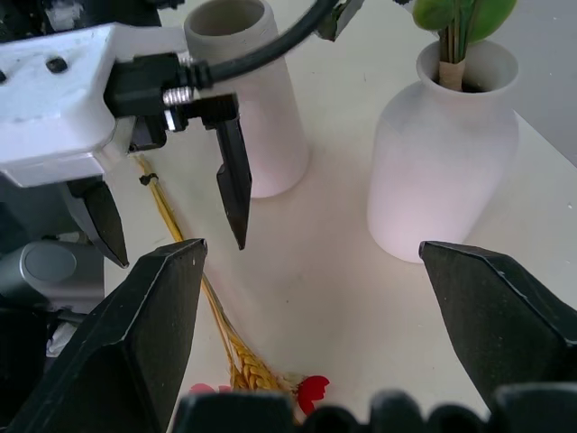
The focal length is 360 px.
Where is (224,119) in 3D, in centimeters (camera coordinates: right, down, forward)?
(-2.8, -4.5, 16.6)

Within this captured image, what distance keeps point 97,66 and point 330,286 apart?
20.7 centimetres

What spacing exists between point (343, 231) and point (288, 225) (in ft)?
0.148

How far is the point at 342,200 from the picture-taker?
11.95 inches

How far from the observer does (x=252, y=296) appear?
263mm

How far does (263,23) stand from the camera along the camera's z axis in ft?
0.686

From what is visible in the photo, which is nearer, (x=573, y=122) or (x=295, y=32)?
(x=295, y=32)

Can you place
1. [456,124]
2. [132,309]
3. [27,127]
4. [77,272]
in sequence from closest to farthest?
[132,309] < [27,127] < [456,124] < [77,272]

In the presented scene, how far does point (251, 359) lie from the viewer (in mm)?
220

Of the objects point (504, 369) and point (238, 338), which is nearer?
point (504, 369)

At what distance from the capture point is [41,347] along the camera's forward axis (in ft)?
1.296

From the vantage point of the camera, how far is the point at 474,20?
0.513ft

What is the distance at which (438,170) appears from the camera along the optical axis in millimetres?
186

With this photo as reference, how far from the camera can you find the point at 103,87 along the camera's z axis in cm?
10.1

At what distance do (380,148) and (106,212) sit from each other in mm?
162

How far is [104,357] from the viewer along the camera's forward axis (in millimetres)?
56

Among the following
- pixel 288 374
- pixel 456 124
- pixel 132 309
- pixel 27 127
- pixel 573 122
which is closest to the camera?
pixel 132 309

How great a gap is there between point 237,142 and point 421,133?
0.307 ft

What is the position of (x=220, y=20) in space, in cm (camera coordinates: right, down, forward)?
(-4.2, -13.1, 23.6)

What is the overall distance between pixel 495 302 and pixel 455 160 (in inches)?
4.93

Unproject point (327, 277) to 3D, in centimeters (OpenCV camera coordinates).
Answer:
(3.3, 4.6, 26.6)

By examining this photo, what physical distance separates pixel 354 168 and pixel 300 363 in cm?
17.3

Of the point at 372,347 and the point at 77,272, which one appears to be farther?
the point at 77,272
